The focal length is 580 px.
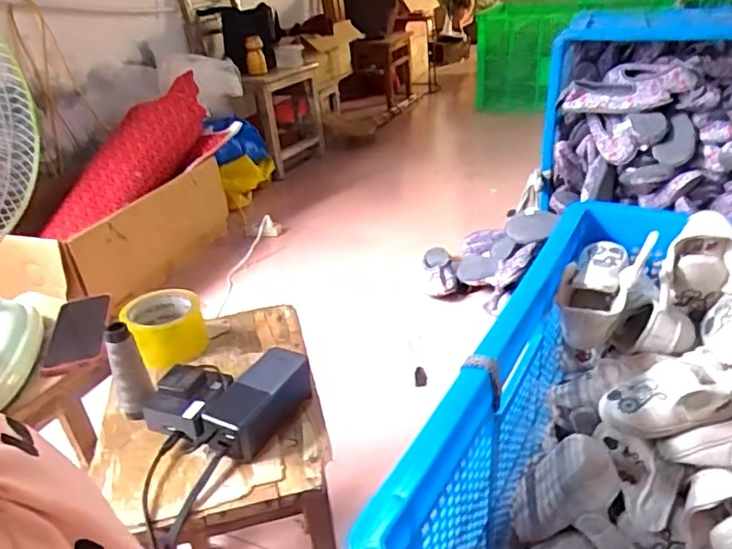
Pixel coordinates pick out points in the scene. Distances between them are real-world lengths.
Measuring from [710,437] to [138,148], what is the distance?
1.870 metres

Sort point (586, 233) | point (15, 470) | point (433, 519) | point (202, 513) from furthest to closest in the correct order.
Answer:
1. point (586, 233)
2. point (202, 513)
3. point (433, 519)
4. point (15, 470)

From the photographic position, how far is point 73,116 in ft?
7.514

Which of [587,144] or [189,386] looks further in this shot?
[587,144]

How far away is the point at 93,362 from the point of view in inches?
30.76

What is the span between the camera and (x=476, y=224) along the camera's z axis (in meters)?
2.120

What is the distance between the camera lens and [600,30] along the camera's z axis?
1.541 meters

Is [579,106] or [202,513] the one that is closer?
[202,513]

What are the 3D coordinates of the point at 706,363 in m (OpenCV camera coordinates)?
(0.381, 0.100, 0.649)

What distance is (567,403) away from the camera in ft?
2.473

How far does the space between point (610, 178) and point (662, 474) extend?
3.421ft

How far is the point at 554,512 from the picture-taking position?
0.663 m

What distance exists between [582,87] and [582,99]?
0.066m

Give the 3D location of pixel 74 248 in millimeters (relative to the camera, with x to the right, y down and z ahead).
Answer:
(-839, -74, 1669)

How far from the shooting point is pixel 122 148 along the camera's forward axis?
1951 mm

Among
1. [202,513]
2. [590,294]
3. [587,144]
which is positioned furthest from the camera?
[587,144]

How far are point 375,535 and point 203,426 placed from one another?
0.850 feet

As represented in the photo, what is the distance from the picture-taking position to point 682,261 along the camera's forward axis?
0.715m

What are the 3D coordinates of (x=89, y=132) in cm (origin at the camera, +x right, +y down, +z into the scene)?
(-110.2, -56.6, 230.6)

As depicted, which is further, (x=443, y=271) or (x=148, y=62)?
(x=148, y=62)

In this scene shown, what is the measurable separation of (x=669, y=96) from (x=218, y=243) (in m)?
1.447

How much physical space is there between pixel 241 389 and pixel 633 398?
438 millimetres

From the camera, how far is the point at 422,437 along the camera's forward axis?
453 mm
